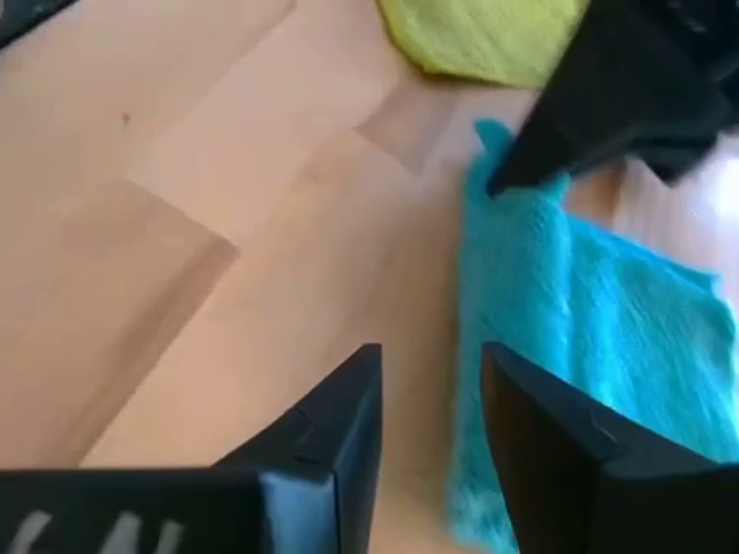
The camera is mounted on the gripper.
Q: Give me the range from the camera to the point at x=493, y=442.
A: 35.2 centimeters
B: 18.3 centimeters
C: 9.5 centimeters
A: C
Q: Compute the norm of the vector from the point at x=644, y=350 to the point at x=533, y=271.
A: 3.6 centimeters
B: 14.8 centimeters
C: 30.1 centimeters
D: 7.3 centimeters
A: D
Q: Can you tell how far the point at x=644, y=350 is from the camera?
A: 20.1 centimeters
B: 12.8 centimeters
A: A
Q: Find the distance between the point at x=234, y=340 and the point at x=493, y=442.
A: 8.7 centimeters
B: 2.7 centimeters
C: 1.5 centimeters
D: 4.8 centimeters
A: A
